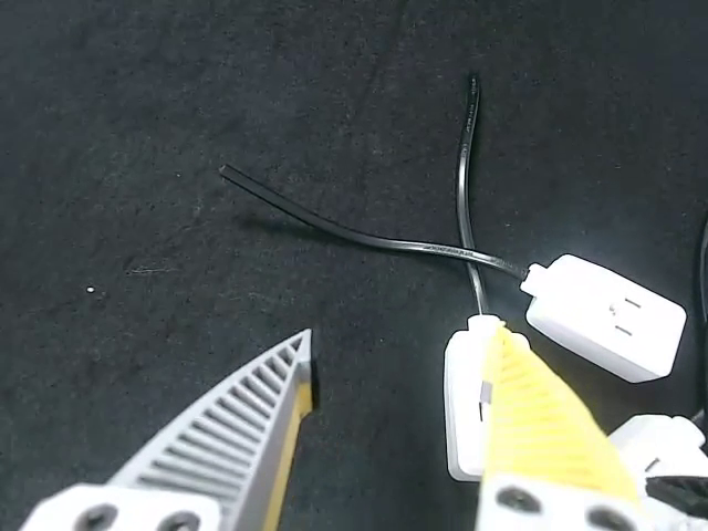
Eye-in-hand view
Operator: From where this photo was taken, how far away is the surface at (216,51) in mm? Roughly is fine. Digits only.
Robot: 245
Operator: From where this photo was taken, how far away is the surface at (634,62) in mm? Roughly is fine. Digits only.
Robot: 251
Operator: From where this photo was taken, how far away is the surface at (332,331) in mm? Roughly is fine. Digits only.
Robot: 195
